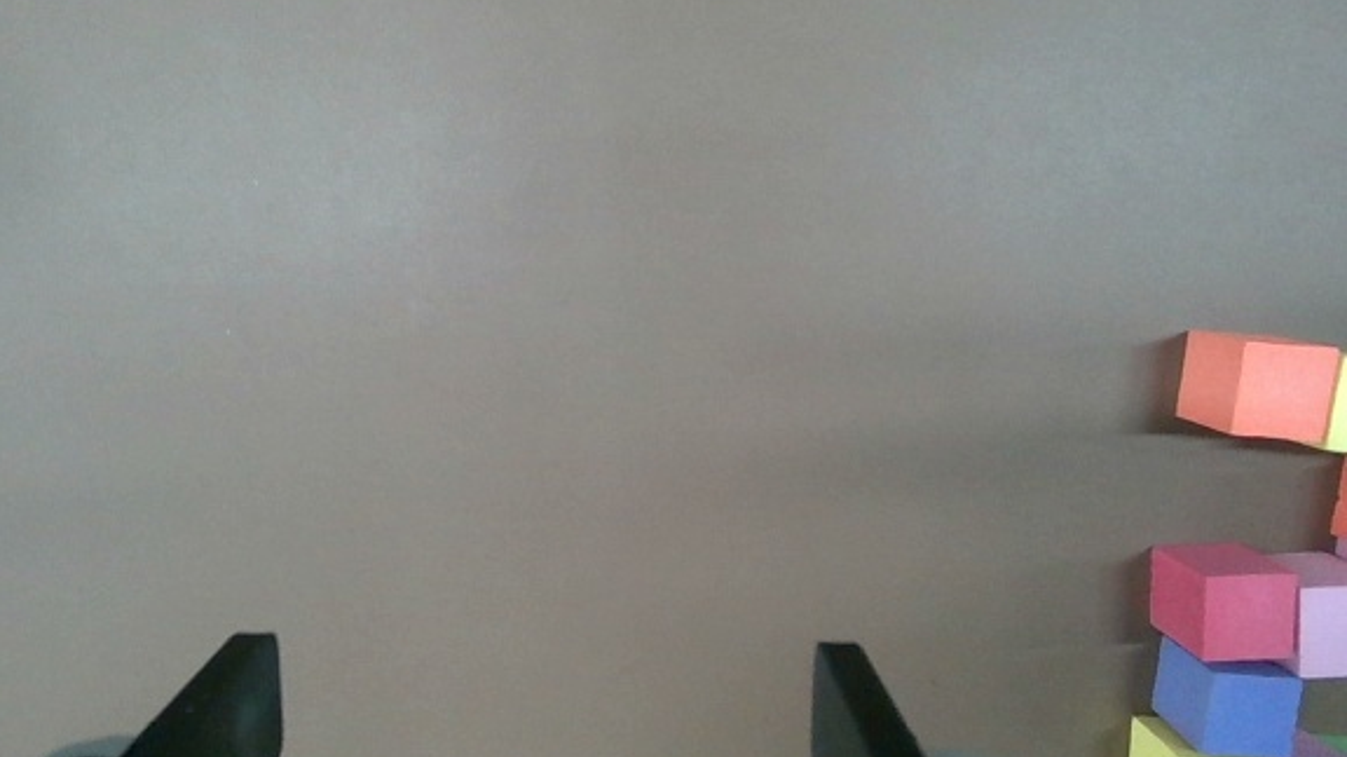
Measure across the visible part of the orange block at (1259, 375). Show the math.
Physical size ≈ 6.6 cm
Endpoints: (1250, 439), (1265, 337)
Apparent size = √((1265 - 1250)² + (439 - 337)²) = 103 px
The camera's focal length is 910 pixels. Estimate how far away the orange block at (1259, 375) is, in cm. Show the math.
Distance from the camera = focal length × physical size / apparent size = 910 × 6.6 / 103 = 58.3 cm
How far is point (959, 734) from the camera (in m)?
0.671
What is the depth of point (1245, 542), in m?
0.649
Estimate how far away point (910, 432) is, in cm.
64.4
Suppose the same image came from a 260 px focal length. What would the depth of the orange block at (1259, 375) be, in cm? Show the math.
Distance from the camera = focal length × physical size / apparent size = 260 × 6.6 / 103 = 16.7 cm
